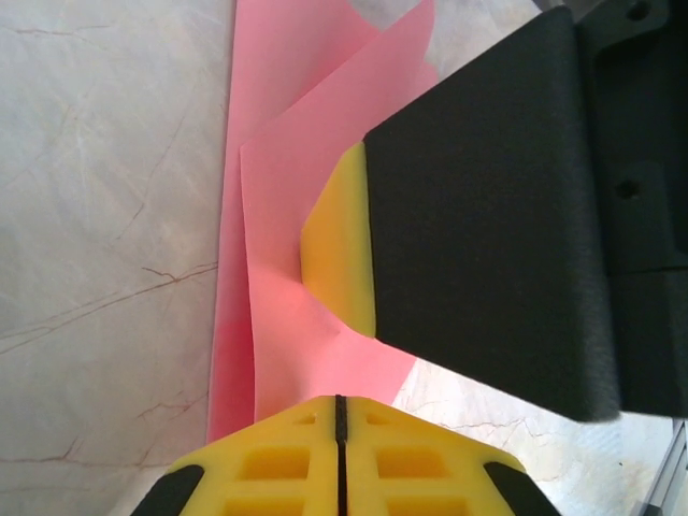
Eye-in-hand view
> Is the gripper currently to the right of the pink paper sheet located at (292, 43), so that it must move left? Return a boolean.
True
> 1 inch forward along the gripper axis — would that still leave it short of the pink paper sheet located at (292, 43)? Return a boolean.
True
